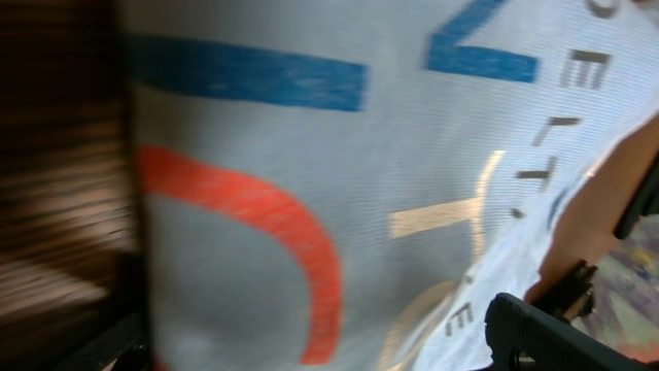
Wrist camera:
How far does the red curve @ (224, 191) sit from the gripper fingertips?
about 43 millimeters
